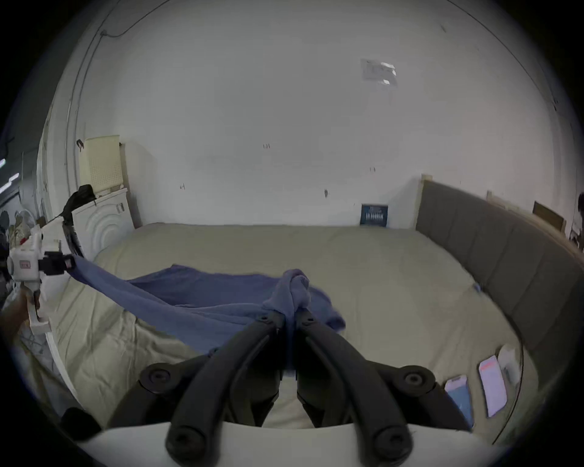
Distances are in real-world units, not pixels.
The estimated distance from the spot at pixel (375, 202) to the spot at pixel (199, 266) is 39.0 inches.
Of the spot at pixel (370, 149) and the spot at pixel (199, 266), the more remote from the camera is the spot at pixel (370, 149).
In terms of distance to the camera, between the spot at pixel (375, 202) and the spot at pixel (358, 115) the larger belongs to the spot at pixel (375, 202).
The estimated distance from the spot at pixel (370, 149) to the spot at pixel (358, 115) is 8.3 inches.
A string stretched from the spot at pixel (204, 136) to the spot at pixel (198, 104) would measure 9.3 inches.
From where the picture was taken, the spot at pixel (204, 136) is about 34.9 inches away.
